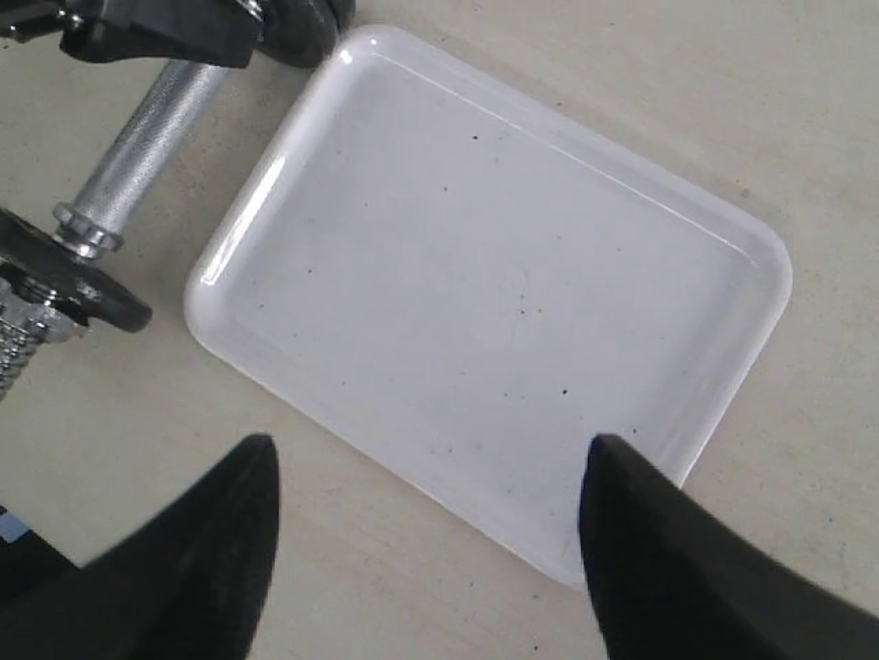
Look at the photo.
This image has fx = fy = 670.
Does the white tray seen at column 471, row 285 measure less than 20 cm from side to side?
no
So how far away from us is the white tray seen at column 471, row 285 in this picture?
0.350 m
